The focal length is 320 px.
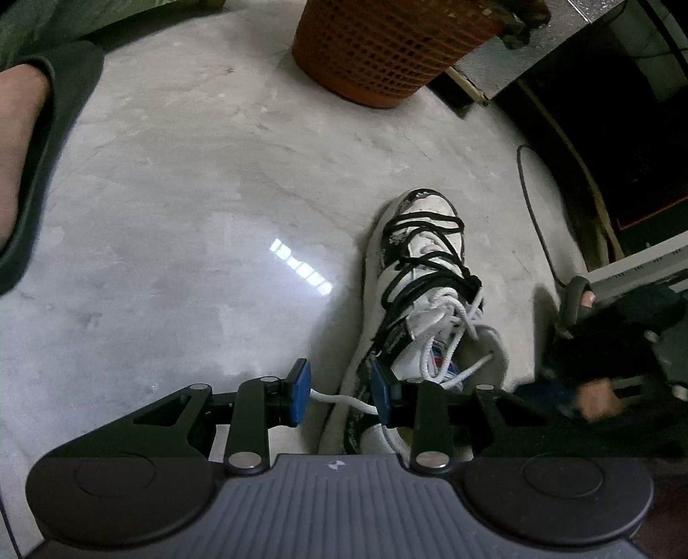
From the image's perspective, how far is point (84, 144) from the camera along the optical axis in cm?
19.3

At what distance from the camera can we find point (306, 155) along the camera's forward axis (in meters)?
0.302

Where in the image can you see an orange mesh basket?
[387, 47]

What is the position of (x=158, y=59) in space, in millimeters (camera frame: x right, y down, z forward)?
(-204, -258, 249)

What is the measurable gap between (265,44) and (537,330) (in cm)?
56.3

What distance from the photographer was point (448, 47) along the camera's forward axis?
10.63 inches

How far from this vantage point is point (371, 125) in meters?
0.365

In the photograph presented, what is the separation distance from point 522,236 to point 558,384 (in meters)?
0.435

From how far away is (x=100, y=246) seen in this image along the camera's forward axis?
188mm

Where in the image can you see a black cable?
(529, 207)

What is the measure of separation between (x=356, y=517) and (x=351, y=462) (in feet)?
0.053

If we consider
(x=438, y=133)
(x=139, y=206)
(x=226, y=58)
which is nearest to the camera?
(x=139, y=206)

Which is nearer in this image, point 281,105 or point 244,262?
point 244,262

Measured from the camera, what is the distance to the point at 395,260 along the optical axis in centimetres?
24.3

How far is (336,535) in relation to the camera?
0.041 meters

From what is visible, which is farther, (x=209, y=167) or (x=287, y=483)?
(x=209, y=167)

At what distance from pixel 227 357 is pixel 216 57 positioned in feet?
1.099

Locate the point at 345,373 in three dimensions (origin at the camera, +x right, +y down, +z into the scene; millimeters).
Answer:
(5, 68, 249)

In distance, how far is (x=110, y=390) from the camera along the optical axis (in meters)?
0.167

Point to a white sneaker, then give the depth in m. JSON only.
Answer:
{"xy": [430, 254], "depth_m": 0.236}
